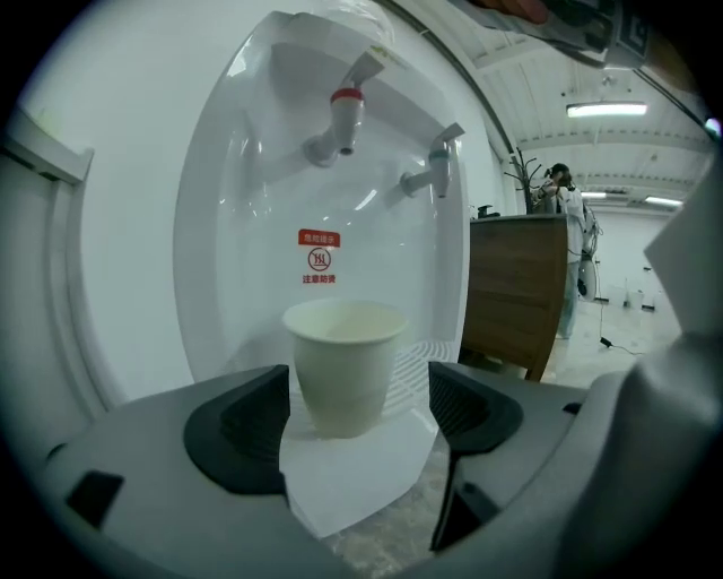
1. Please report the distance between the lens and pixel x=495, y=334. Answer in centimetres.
62.1 centimetres
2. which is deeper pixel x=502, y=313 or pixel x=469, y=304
pixel x=469, y=304
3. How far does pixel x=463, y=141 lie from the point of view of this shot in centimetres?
84.1 centimetres
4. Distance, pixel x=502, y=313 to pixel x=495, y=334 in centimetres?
9.9 centimetres
